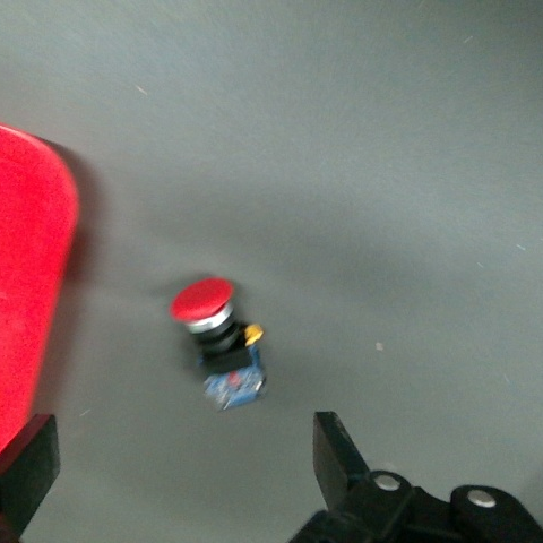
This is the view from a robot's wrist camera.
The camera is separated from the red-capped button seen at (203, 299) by 10.5 in.
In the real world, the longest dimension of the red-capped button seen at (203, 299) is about 1.6 in.
